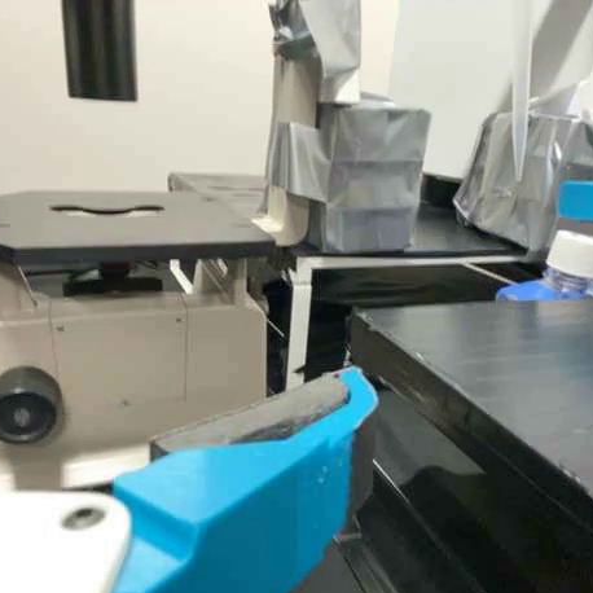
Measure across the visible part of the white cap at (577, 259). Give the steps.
Actual size ≈ 3.0 cm
Edge pixels: (573, 275), (585, 236)
Size in the image = sqrt((585 - 573)^2 + (275 - 236)^2) = 41 px
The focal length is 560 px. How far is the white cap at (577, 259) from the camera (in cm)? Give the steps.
Depth = focal length * actual size / size in the image = 560 * 3.0 / 41 = 41.0 cm
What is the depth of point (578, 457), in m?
0.205
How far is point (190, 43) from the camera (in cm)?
108.4
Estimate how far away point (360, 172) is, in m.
0.432
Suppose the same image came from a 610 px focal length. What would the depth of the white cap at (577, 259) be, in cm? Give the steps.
Depth = focal length * actual size / size in the image = 610 * 3.0 / 41 = 44.6 cm
